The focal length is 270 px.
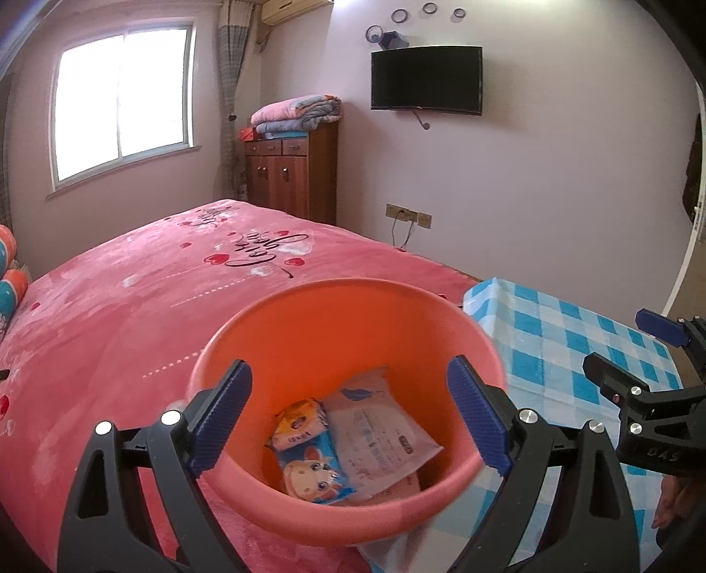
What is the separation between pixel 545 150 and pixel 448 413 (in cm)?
146.6

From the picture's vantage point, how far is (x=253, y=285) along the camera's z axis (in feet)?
2.200

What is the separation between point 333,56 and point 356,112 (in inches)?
22.23

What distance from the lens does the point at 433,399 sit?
0.782ft

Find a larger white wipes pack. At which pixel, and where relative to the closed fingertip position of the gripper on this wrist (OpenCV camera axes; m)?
(379, 437), offset (0.027, 0.100, 0.086)

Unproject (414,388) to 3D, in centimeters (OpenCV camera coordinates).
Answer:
(6.8, 10.4, 26.3)

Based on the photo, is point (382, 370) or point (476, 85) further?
point (476, 85)

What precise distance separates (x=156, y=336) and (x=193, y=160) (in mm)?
2221

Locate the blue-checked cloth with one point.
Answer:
(573, 353)

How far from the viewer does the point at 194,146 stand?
193.9cm

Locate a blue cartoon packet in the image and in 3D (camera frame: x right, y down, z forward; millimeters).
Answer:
[315,476], at (-28, 160, 189)

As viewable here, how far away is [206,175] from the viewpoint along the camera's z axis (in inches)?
84.89

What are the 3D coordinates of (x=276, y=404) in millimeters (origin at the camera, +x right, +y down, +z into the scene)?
(-75, 120, 255)

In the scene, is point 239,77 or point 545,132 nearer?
point 545,132

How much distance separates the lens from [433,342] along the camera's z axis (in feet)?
0.782

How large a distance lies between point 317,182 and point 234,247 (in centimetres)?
120.6

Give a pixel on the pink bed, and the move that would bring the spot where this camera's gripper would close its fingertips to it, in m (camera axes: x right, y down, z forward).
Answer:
[132, 308], offset (-0.585, 0.021, 0.428)

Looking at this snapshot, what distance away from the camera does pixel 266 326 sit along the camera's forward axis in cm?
23.0

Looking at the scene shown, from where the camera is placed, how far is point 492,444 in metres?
0.066

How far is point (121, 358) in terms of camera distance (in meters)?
0.417

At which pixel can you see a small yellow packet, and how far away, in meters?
[300, 424], 0.220 meters

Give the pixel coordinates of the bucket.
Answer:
(336, 353)

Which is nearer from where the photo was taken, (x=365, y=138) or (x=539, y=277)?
(x=539, y=277)
